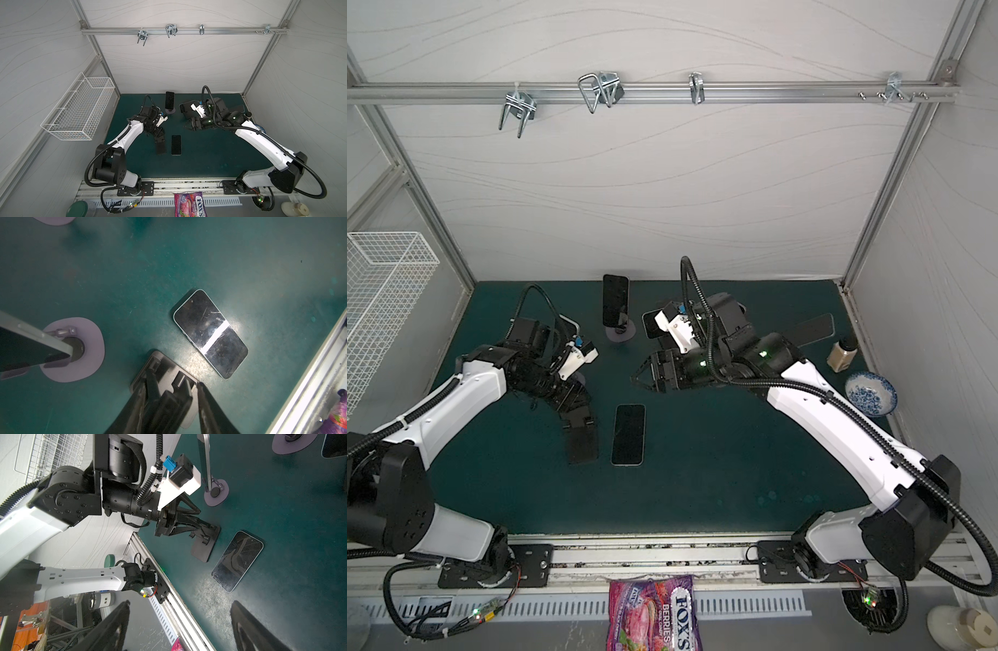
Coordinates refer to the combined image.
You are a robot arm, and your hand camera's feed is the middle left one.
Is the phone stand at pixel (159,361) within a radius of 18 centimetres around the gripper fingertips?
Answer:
Yes
